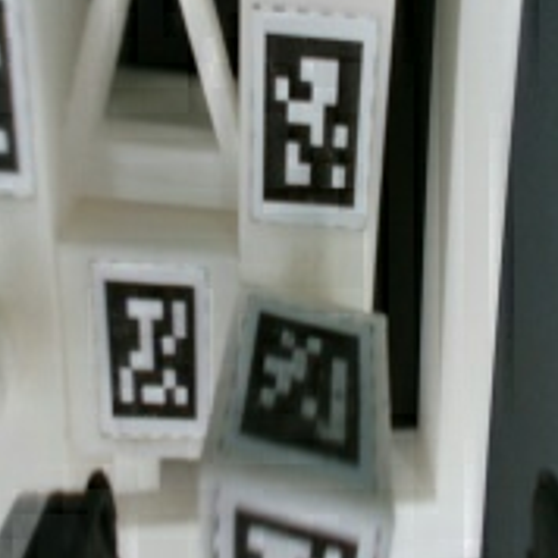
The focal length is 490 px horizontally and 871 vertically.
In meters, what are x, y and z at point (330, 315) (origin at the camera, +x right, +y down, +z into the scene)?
(0.011, 0.004, 0.100)

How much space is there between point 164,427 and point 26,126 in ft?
0.159

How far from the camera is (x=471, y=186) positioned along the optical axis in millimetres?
177

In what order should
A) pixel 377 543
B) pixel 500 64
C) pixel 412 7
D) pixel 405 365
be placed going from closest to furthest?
pixel 377 543 < pixel 500 64 < pixel 412 7 < pixel 405 365

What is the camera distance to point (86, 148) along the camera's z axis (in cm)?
11.4

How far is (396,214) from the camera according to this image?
0.687 ft

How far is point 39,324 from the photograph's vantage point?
11.5cm

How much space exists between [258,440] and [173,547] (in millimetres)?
145

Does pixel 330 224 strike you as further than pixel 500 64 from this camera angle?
No

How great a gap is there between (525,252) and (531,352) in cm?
2.9

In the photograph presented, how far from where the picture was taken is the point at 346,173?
107mm

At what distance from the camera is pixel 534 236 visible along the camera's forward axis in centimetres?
21.3

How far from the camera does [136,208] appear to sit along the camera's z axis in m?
0.116

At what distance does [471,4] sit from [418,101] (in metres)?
0.038

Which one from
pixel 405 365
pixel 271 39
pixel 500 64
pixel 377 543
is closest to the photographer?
pixel 377 543

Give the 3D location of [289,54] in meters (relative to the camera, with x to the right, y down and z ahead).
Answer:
(0.002, -0.026, 0.101)

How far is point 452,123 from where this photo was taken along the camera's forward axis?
17.3 cm

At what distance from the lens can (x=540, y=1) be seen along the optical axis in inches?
7.50

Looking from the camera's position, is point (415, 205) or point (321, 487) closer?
point (321, 487)

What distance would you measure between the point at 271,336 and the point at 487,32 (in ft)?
0.369

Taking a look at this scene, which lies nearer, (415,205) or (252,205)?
(252,205)

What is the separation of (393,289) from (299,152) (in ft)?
0.403

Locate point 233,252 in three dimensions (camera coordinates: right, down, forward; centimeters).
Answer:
(-1.0, -0.3, 11.2)
